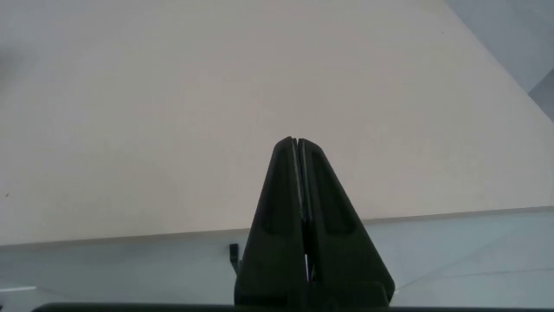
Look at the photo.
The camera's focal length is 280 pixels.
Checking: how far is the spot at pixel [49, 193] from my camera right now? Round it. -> 32 centimeters.
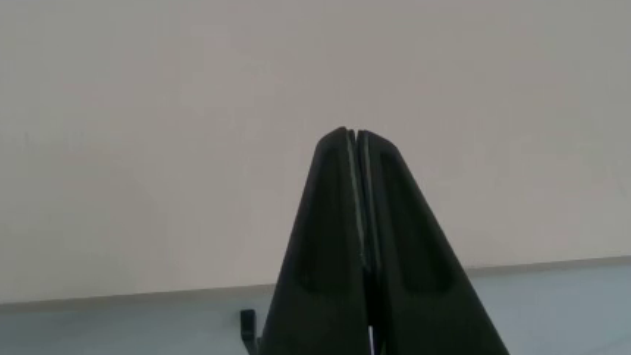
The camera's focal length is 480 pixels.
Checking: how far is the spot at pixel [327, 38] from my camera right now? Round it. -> 42 centimeters.
